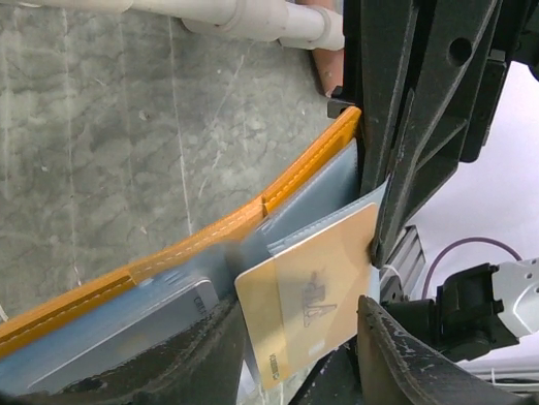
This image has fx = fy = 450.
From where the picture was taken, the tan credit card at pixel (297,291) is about 15 centimeters away.
